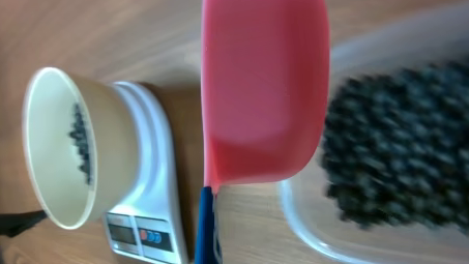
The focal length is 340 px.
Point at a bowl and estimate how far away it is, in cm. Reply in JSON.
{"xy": [76, 198], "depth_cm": 41.0}
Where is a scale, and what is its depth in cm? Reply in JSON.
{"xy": [142, 223], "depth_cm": 40.5}
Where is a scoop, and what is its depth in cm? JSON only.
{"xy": [264, 32], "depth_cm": 10.3}
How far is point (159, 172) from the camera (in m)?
0.364
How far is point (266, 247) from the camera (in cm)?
31.2
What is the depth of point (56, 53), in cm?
54.2
